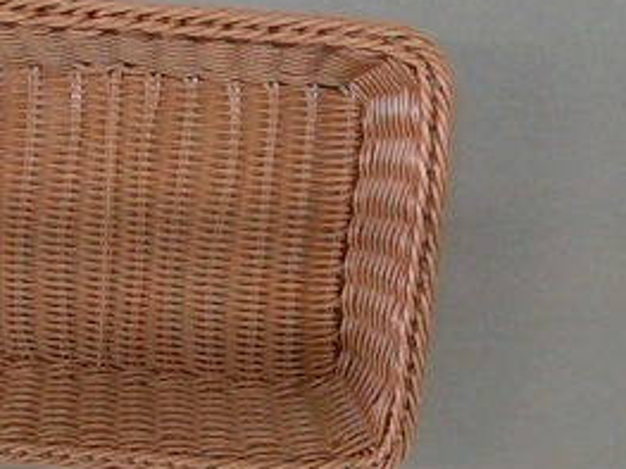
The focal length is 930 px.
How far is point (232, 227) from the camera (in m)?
0.51
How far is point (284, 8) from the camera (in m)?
0.50
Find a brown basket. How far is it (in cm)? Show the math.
Pixel: (113, 236)
Opposite edges: (71, 465), (107, 0)
Size in pixels = sqrt((107 - 71)**2 + (465 - 0)**2) = 466 px
Actual size ~ 23.9 cm
Distance from the camera = focal length * actual size / size in pixels = 930 * 23.9 / 466 = 47.7 cm
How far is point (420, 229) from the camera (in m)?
0.46
